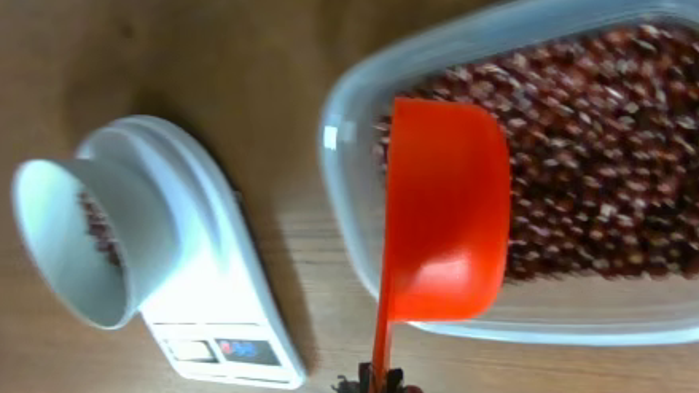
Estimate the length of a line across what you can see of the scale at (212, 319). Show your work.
Real size ≈ 22.3 cm
Opposite edges: (132, 116), (240, 384)
Size in pixels = √((240 - 132)² + (384 - 116)²) = 289 px
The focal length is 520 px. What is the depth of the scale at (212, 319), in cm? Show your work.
Depth = focal length × real size / size in pixels = 520 × 22.3 / 289 = 40.1 cm
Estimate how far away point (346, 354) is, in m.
0.36
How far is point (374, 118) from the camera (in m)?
0.22
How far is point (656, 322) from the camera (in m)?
0.17
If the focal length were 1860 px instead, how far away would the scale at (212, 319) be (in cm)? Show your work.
Depth = focal length × real size / size in pixels = 1860 × 22.3 / 289 = 143.5 cm
